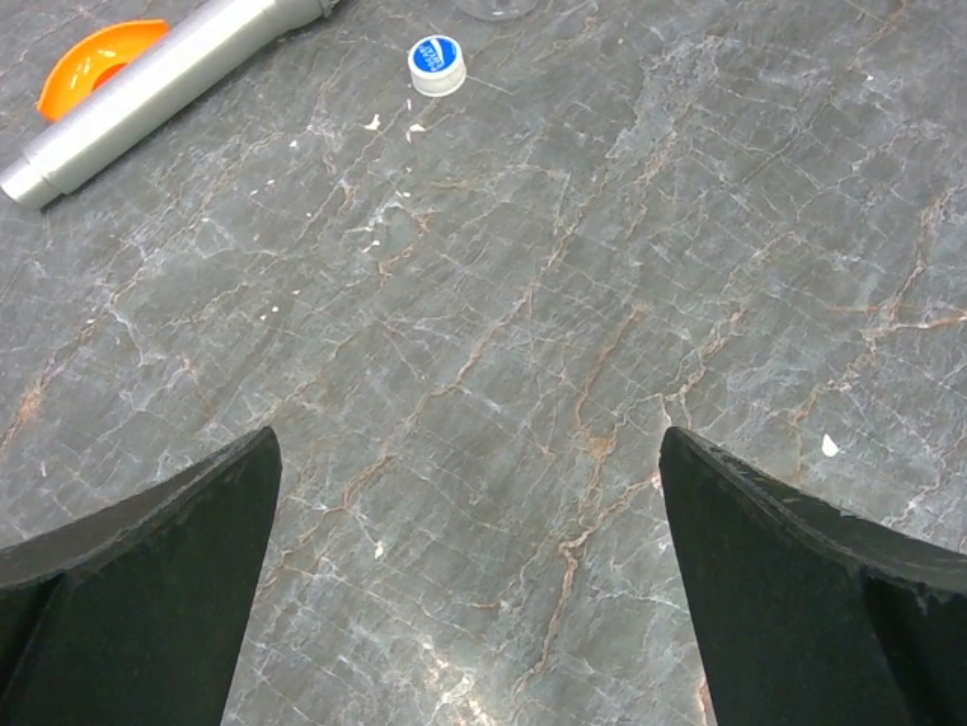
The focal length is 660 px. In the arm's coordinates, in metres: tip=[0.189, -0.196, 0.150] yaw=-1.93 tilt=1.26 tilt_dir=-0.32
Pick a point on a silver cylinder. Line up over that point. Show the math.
Silver cylinder: at (230, 29)
Spot straight below the gripper: (516, 529)
Offset right in the picture: about -0.146 m
Offset up in the picture: about 0.268 m
Picture right, in the arm's axes = (cos(yaw), sin(yaw)) = (cos(-1.93), sin(-1.93)) = (-0.352, -0.936)
Picture up, in the arm's axes = (-sin(yaw), cos(yaw)) = (0.936, -0.352)
Move = offset right * picture right + offset up * picture up = -0.146 * (-0.352, -0.936) + 0.268 * (0.936, -0.352) = (0.302, 0.042) m
Goal = tip + move = (0.189, -0.196) + (0.302, 0.042) = (0.491, -0.154) m
Distance to move = sqrt(0.302^2 + 0.042^2) = 0.305 m
Lined up to begin with (within 0.02 m)? 0.305 >= 0.02, so no
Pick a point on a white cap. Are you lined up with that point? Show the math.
White cap: at (438, 71)
Spot straight below the gripper: (516, 529)
Offset right in the picture: about -0.032 m
Offset up in the picture: about 0.236 m
Picture right, in the arm's axes = (cos(yaw), sin(yaw)) = (cos(-1.93), sin(-1.93)) = (-0.352, -0.936)
Picture up, in the arm's axes = (-sin(yaw), cos(yaw)) = (0.936, -0.352)
Move = offset right * picture right + offset up * picture up = -0.032 * (-0.352, -0.936) + 0.236 * (0.936, -0.352) = (0.232, -0.053) m
Goal = tip + move = (0.189, -0.196) + (0.232, -0.053) = (0.421, -0.249) m
Distance to move = sqrt(0.232^2 + (-0.053)^2) = 0.238 m
Lined up (within 0.02 m)? 0.238 >= 0.02, so no
